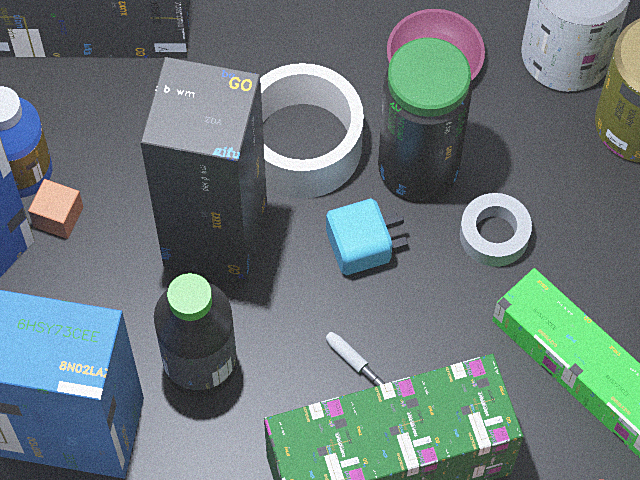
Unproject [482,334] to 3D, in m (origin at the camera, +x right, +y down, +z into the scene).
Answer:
(0.124, 0.072, 1.361)

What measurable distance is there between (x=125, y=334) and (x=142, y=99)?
0.29 metres

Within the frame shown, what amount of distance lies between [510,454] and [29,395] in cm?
34.1

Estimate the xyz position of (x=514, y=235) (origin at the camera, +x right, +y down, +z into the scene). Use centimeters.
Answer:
(15.0, -0.3, 137.5)

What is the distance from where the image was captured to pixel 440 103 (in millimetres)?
1273

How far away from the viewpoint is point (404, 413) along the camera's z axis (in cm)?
124.0

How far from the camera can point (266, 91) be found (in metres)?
1.40

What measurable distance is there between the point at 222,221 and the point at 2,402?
8.12 inches

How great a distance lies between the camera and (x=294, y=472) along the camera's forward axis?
1.22 m

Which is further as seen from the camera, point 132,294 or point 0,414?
point 132,294

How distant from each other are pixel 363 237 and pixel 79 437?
269 mm

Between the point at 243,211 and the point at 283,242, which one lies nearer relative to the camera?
the point at 243,211

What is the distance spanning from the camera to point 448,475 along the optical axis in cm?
126.6

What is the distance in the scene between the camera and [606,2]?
4.451 feet

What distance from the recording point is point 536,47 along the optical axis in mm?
1414

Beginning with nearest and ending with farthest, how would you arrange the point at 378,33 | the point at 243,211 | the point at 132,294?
the point at 243,211, the point at 132,294, the point at 378,33

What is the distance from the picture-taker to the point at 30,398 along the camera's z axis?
3.872 feet
